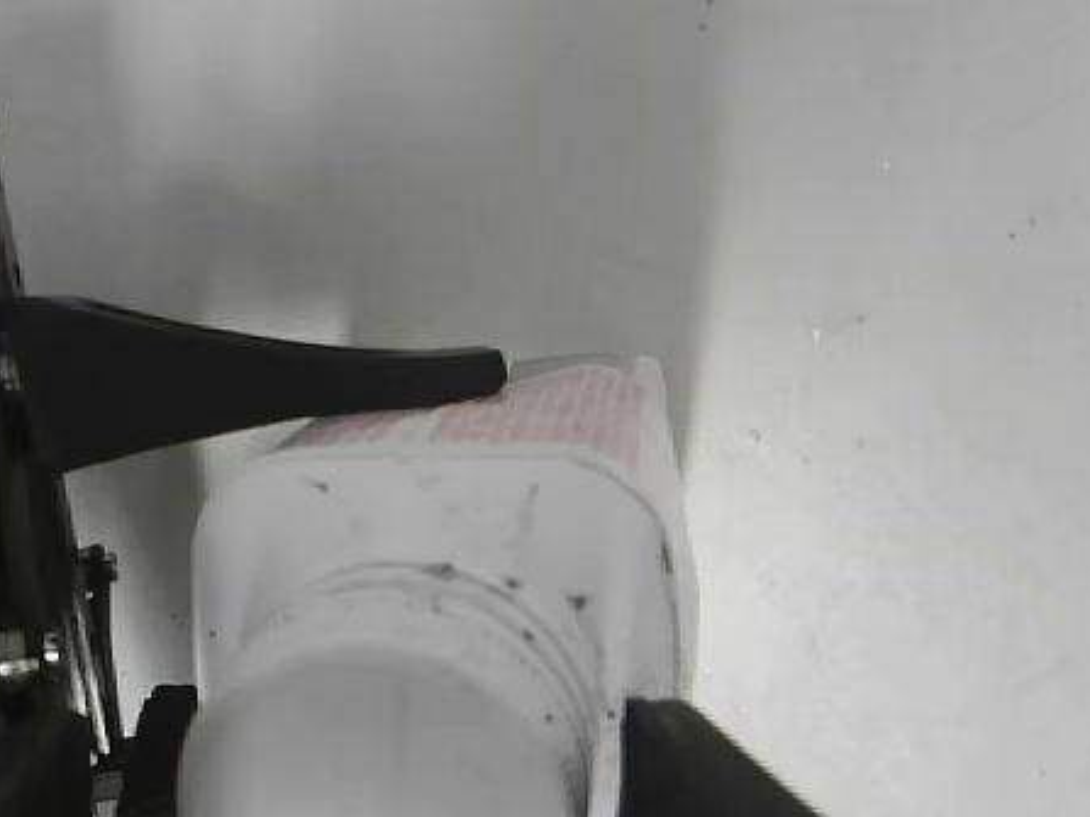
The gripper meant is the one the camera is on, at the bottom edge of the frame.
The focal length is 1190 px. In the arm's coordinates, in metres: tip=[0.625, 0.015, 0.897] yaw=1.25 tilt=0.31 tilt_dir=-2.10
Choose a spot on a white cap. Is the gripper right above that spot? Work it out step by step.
White cap: at (381, 774)
Spot straight below the gripper: (357, 791)
Error right in the image: about 0.004 m
Error up in the image: about 0.004 m
Image right, in the arm's axes = (cos(yaw), sin(yaw)) = (cos(1.25), sin(1.25)) = (0.315, 0.949)
Image up, in the arm's axes = (-sin(yaw), cos(yaw)) = (-0.949, 0.315)
Move = error right * image right + error up * image up = 0.004 * (0.315, 0.949) + 0.004 * (-0.949, 0.315) = (-0.003, 0.005) m
Goal = tip + move = (0.625, 0.015) + (-0.003, 0.005) = (0.622, 0.020) m
Distance to move = sqrt((-0.003)^2 + 0.005^2) = 0.006 m
Lined up (within 0.02 m)? 0.006 < 0.02, so yes
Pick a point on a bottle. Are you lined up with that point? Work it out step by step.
Bottle: at (442, 591)
Spot straight below the gripper: (357, 791)
Error right in the image: about 0.006 m
Error up in the image: about 0.018 m
Image right, in the arm's axes = (cos(yaw), sin(yaw)) = (cos(1.25), sin(1.25)) = (0.315, 0.949)
Image up, in the arm's axes = (-sin(yaw), cos(yaw)) = (-0.949, 0.315)
Move = error right * image right + error up * image up = 0.006 * (0.315, 0.949) + 0.018 * (-0.949, 0.315) = (-0.015, 0.011) m
Goal = tip + move = (0.625, 0.015) + (-0.015, 0.011) = (0.610, 0.026) m
Distance to move = sqrt((-0.015)^2 + 0.011^2) = 0.019 m
Lined up (within 0.02 m)? 0.019 < 0.02, so yes
